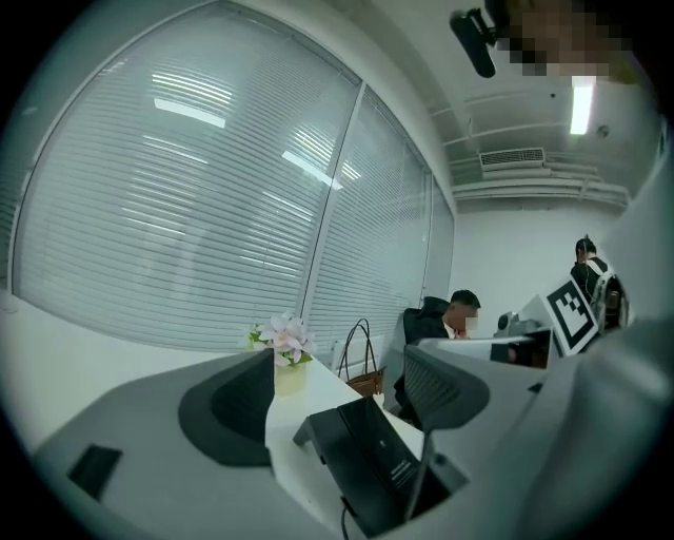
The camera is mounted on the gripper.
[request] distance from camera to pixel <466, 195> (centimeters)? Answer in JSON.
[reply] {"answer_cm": 166.0}
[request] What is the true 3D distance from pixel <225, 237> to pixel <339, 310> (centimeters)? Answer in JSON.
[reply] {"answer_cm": 50.2}
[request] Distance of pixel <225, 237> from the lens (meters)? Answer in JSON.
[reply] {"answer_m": 0.377}
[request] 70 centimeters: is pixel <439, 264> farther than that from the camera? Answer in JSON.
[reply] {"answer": true}
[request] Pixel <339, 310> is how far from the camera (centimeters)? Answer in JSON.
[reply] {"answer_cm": 67.0}
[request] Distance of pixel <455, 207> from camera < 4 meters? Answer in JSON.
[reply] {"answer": true}
